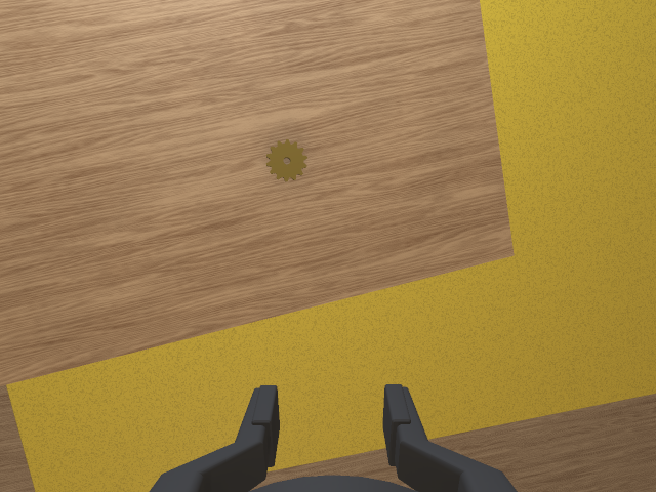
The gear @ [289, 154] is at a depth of 404 mm.
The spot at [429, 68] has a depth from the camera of 423 mm.
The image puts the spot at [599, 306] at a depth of 496 mm.
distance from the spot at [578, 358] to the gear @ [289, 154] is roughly 441 mm
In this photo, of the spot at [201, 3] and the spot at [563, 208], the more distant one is the spot at [563, 208].
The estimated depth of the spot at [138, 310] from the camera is 419 mm.
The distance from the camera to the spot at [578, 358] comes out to 503 mm.
